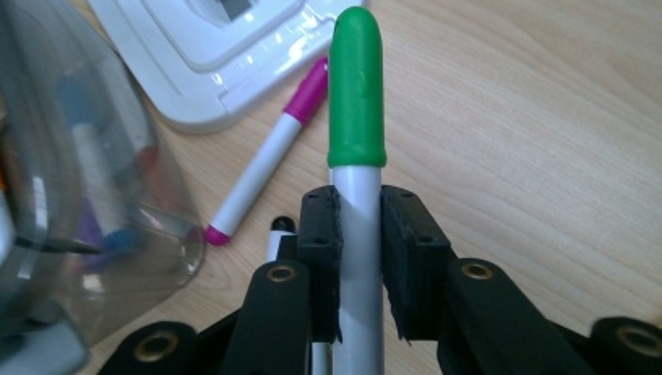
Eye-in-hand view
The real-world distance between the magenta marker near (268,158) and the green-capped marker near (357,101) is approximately 0.124 metres.
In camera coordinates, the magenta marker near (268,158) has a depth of 0.213 metres.
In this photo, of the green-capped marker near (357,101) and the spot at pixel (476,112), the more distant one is the spot at pixel (476,112).
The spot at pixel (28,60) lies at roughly 0.109 metres from the camera.
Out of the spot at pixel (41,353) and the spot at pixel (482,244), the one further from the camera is the spot at pixel (482,244).
